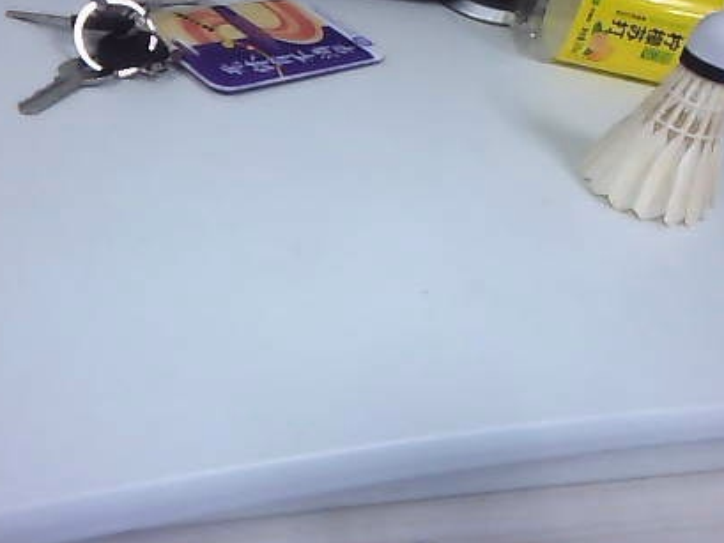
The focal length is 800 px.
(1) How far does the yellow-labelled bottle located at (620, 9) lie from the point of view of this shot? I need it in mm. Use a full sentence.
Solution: Seen from the camera, the yellow-labelled bottle located at (620, 9) lies at a depth of 439 mm.
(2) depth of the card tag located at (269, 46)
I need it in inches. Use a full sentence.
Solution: The card tag located at (269, 46) sits 15.2 in from the camera.
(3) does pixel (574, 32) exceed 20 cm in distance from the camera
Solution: Yep.
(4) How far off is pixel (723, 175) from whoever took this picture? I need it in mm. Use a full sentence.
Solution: Pixel (723, 175) has a depth from the camera of 405 mm.
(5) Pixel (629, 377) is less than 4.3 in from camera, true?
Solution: Nope.
